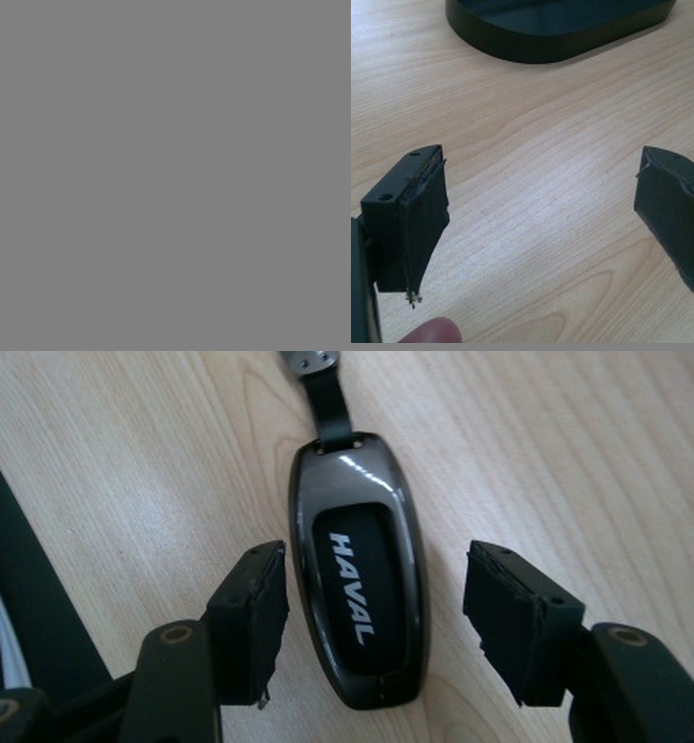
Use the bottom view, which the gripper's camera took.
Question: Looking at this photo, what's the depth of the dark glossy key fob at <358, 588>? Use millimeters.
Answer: 112 millimeters

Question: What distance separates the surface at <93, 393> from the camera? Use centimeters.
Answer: 13.1 centimeters

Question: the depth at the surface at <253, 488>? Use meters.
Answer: 0.129 meters

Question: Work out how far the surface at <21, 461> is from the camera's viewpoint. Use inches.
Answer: 5.2 inches

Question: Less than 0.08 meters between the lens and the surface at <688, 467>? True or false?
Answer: False

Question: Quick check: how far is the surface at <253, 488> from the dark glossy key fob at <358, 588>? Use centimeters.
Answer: 5.4 centimeters

